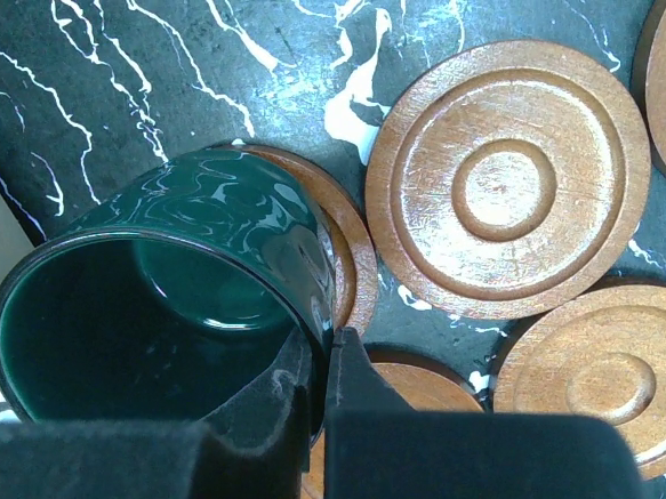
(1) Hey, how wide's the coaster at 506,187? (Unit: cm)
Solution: That'd be about 10.8 cm.
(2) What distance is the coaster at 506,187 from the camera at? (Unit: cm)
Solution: Somewhere near 19.6 cm.
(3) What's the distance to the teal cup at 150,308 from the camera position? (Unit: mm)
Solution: About 174 mm from the camera.
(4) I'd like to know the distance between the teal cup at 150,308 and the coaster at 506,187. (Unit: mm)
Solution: Straight line: 142 mm.
